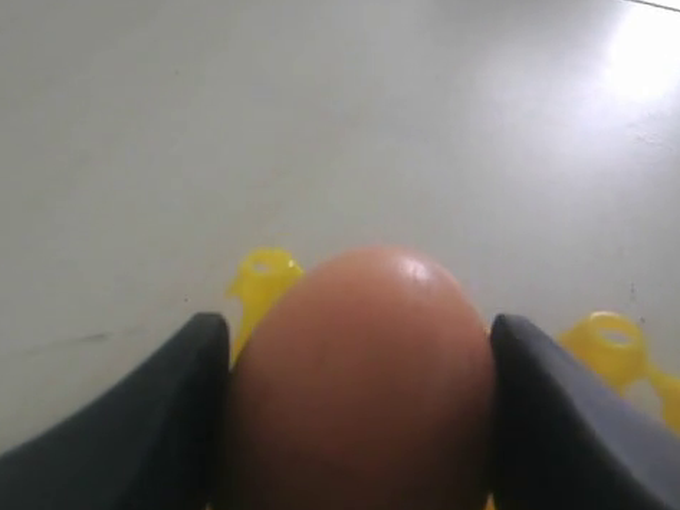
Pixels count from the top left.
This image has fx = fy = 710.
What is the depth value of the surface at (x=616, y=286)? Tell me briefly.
It's 28 cm away.

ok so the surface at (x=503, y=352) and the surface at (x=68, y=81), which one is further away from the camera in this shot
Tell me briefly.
Farther: the surface at (x=68, y=81)

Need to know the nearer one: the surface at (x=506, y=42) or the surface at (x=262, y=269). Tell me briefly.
That would be the surface at (x=262, y=269).

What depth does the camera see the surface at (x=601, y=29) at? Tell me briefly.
Somewhere near 45 cm.

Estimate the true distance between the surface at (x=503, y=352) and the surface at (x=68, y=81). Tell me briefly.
Best guess: 31 cm.

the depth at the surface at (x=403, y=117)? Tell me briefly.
The camera is 36 cm from the surface at (x=403, y=117).

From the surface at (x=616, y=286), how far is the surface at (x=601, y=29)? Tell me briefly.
Close to 25 cm.

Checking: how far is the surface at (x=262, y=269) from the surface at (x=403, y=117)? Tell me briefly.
It comes to 16 cm.

